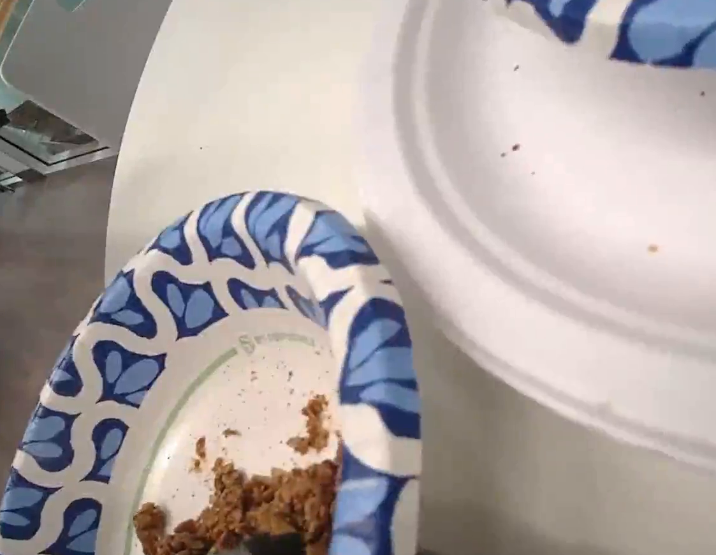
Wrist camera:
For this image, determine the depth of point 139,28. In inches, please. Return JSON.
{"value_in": 37.2}

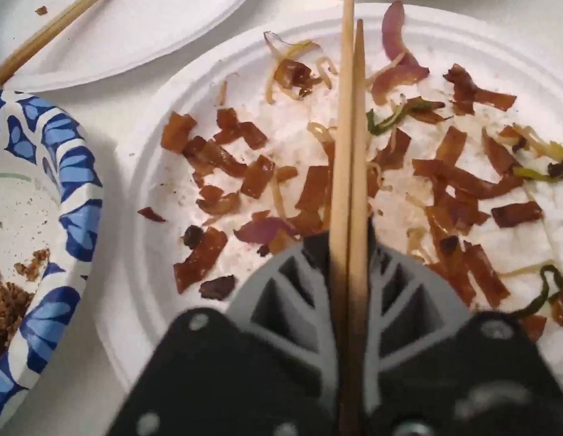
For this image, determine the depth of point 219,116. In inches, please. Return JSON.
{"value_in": 8.6}

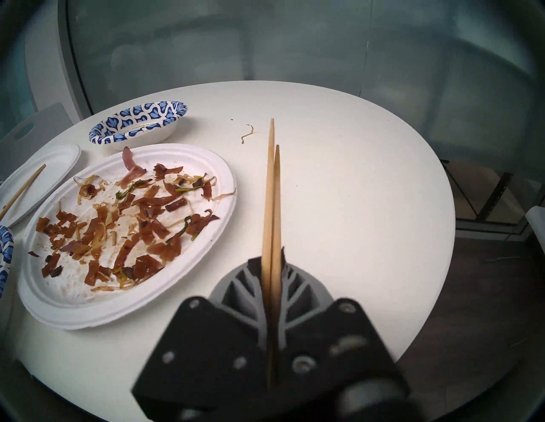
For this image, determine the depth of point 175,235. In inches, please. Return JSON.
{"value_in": 7.3}

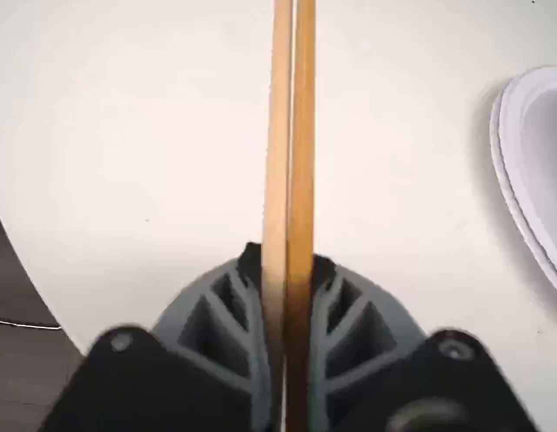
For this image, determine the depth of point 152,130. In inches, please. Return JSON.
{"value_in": 9.0}

